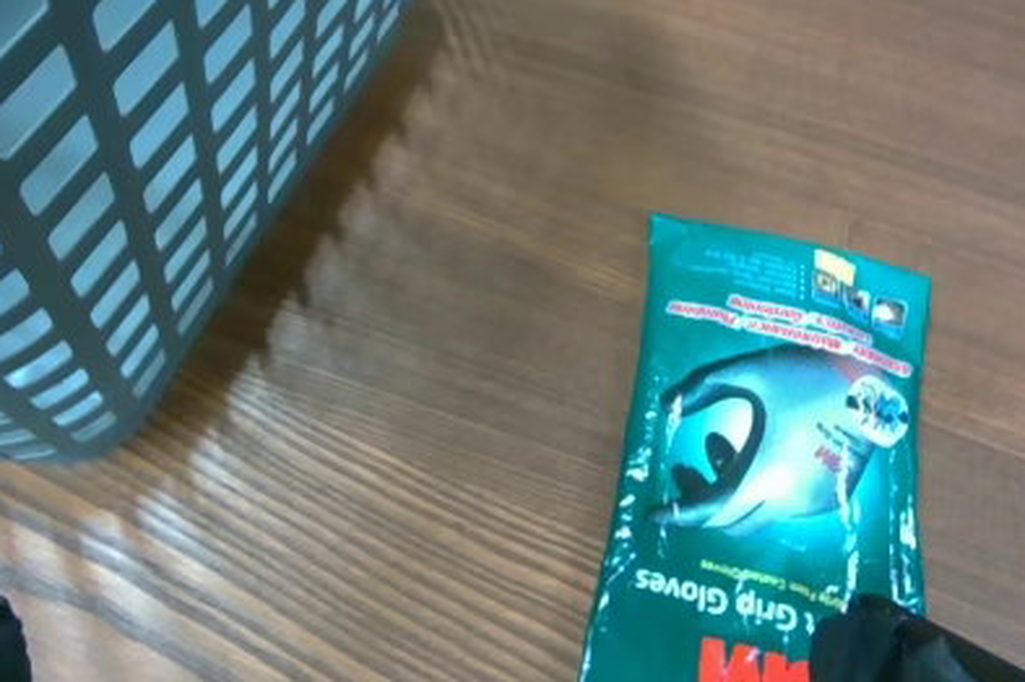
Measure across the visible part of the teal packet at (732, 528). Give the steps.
Actual span: about 12.9 cm
Edges: (614, 510), (919, 559)
Span in the image = sqrt((919 - 614)^2 + (559 - 510)^2) = 309 px
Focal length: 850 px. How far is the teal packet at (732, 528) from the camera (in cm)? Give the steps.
Distance = focal length * actual span / span in the image = 850 * 12.9 / 309 = 35.5 cm
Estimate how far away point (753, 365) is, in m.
0.381
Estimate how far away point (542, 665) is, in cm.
33.9
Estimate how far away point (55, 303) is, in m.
0.231
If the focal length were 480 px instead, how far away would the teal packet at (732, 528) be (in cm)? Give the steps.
Distance = focal length * actual span / span in the image = 480 * 12.9 / 309 = 20.0 cm
